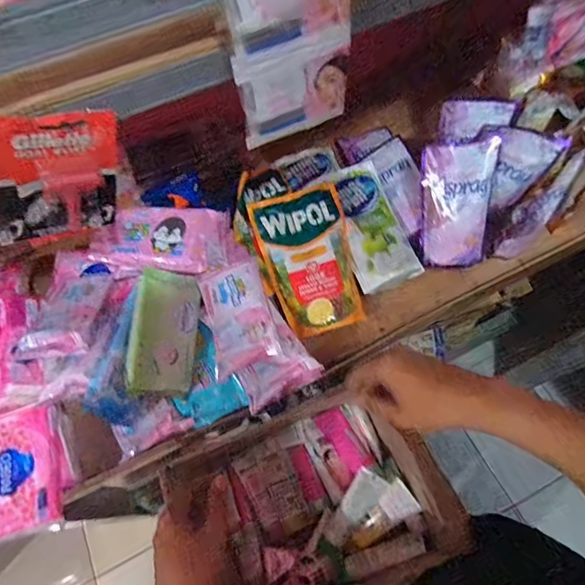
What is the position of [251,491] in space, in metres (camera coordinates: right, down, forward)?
(-0.079, 0.382, 0.807)

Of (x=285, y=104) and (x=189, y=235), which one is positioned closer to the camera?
(x=285, y=104)

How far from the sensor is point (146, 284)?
1.924 feet

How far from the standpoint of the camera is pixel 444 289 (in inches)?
27.64

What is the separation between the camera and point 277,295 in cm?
67.4

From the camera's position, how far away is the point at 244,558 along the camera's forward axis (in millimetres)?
751

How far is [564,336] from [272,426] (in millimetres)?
668

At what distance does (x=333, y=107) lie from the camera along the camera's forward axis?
1.395 ft

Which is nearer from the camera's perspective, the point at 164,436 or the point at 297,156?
the point at 164,436

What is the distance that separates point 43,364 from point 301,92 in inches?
19.88

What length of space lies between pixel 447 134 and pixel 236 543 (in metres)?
0.783

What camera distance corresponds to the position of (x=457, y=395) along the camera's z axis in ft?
1.205

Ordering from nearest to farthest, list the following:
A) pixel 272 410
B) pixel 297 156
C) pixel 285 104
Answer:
pixel 285 104 → pixel 297 156 → pixel 272 410

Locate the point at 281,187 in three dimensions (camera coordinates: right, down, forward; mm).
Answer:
(-20, -186, 741)

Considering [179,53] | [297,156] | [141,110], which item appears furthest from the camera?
[297,156]

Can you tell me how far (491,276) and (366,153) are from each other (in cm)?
31.6

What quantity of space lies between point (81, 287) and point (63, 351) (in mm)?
131

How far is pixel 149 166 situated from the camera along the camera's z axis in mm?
745

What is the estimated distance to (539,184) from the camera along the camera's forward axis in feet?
2.037

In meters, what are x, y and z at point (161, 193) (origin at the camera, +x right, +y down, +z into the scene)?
(-0.237, -0.179, 0.760)

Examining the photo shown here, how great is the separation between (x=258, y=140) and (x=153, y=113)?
39.0cm

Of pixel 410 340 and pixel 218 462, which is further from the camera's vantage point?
pixel 410 340

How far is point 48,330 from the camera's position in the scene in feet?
1.937
